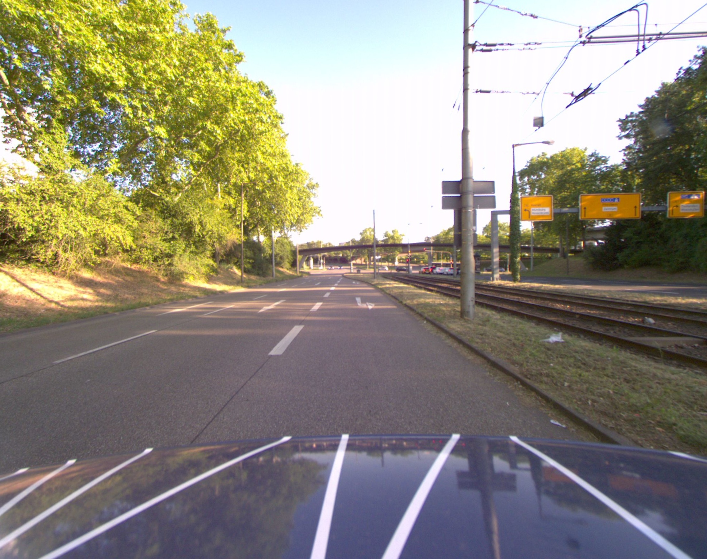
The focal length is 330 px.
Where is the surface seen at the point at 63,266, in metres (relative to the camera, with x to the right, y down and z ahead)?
(-14.50, -0.65, 15.90)

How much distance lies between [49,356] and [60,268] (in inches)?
397

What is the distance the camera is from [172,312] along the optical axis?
533 inches

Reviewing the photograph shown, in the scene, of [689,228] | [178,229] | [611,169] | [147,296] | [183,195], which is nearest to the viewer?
[147,296]

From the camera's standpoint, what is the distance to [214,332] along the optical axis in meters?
8.90

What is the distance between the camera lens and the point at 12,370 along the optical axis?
5.86 m

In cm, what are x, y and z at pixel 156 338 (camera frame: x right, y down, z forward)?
(-513, 151, 838)

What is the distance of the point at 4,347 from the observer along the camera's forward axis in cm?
779

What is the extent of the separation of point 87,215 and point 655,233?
179ft

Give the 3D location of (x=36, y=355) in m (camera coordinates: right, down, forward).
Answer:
(-6.88, 1.64, 6.94)

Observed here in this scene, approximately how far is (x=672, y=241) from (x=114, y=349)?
1859 inches

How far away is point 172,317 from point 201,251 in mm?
17059

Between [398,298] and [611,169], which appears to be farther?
[611,169]

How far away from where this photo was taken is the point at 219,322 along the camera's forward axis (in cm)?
1075

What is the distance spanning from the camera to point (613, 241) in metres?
40.0

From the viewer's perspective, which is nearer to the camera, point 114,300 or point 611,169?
point 114,300

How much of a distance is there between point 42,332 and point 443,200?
12.0 meters

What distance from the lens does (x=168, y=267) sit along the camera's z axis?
2333 cm

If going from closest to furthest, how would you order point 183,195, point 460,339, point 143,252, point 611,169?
1. point 460,339
2. point 143,252
3. point 183,195
4. point 611,169

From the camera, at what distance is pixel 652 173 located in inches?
1319

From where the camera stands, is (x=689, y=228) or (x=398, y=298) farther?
(x=689, y=228)

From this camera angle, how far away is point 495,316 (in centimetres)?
982

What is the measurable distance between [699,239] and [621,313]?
2859 cm
